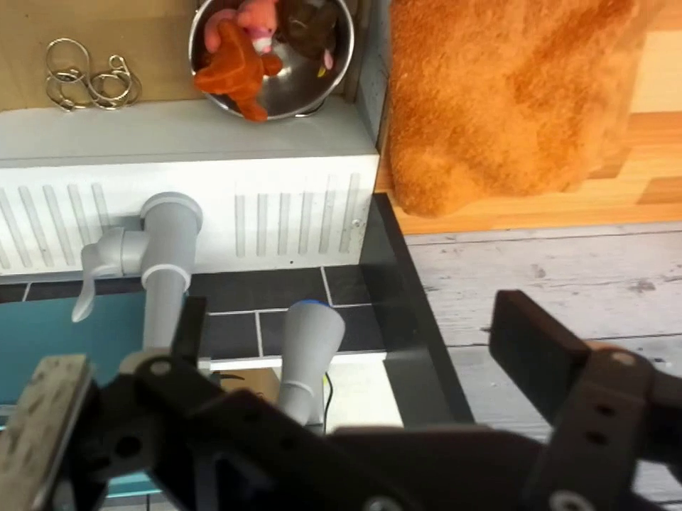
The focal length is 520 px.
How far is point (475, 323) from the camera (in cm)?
40.6
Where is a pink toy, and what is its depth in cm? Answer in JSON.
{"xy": [253, 20], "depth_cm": 37.9}
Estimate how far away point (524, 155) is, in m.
0.376
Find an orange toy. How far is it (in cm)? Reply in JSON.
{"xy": [237, 68], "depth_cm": 36.8}
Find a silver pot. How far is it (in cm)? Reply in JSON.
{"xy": [294, 93], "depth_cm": 42.2}
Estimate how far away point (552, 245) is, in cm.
45.0
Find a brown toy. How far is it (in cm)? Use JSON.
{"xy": [307, 20], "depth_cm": 37.2}
